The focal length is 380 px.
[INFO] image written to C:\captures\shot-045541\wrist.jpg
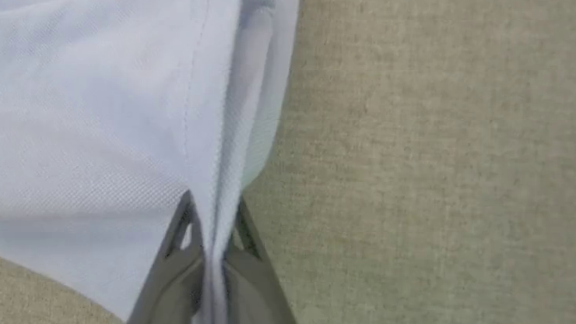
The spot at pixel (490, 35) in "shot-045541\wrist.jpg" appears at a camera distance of 5.9 inches.
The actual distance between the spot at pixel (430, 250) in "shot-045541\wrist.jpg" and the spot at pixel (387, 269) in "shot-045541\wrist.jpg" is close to 0.6 inches.
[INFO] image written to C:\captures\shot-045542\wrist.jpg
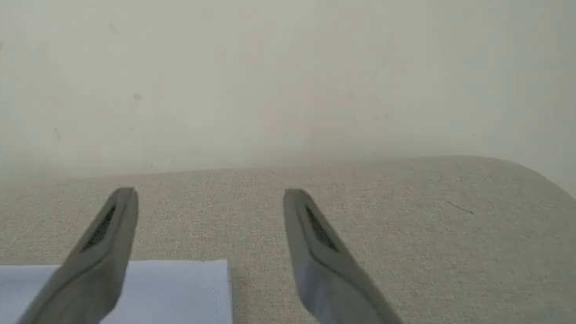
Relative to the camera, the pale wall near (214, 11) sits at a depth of 16.4 inches.
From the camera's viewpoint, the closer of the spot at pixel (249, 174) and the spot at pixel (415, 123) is the spot at pixel (249, 174).
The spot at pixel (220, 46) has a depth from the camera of 17.5 inches.
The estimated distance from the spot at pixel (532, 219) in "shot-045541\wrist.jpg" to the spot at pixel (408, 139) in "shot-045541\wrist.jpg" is 1.8 inches.
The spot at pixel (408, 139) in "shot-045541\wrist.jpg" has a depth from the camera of 5.7 inches.
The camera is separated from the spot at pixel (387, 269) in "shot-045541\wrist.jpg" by 5.6 inches.
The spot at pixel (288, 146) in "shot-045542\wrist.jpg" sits 21.4 inches from the camera.
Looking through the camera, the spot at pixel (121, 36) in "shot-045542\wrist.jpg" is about 16.5 inches away.
